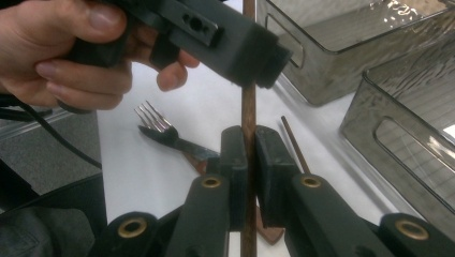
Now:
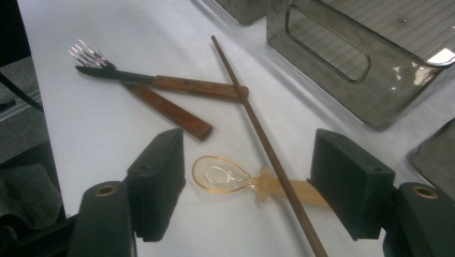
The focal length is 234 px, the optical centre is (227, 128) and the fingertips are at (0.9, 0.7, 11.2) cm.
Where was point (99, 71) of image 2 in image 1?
[161, 136]
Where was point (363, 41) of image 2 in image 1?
out of view
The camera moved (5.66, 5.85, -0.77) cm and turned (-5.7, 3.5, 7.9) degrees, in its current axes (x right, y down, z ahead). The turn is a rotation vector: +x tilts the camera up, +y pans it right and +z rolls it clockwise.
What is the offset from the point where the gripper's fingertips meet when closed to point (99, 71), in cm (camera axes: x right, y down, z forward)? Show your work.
In image 1: (161, 136)
Lens distortion: small
Corrected for the turn = (161, 136) rotated by (5.7, -3.5, -7.9) degrees = (145, 123)
Parallax in y = 123 - 71 = 52 px
Pixels from centre = 123 - 128 = -5 px
Depth = (focal length × move down - pixels from centre × move ahead) / parallax = (234 × 5.85 - (-5) × (-0.77)) / 52 = (1368.9 - 3.85) / 52 = 1365.05 / 52 = 26.3 cm
Right of the camera = (x - centre x) × depth / focal length = (99 - 227) × 26.3 / 234 = -14.4 cm
Down from the camera = (y - centre y) × depth / focal length = (71 - 128) × 26.3 / 234 = -6.4 cm
From the fingertips = (right, down, depth) - fingertips = (-14.4, -6.4, 26.3) - (0.9, 0.7, 11.2) = (-15.3, -7.1, 15.1) cm
Is that point where the fingertips would close? no
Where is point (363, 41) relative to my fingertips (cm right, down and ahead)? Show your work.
In image 1: out of view, so can't triangulate
Depth by eye ≈ 15.2 cm
Right of the camera ≈ 8.9 cm
Down from the camera ≈ -5.8 cm
From the fingertips = (right, down, depth) - fingertips = (8.9, -5.8, 15.2) - (0.9, 0.7, 11.2) = (8.0, -6.5, 4.0) cm
Is that point where the fingertips would close? no
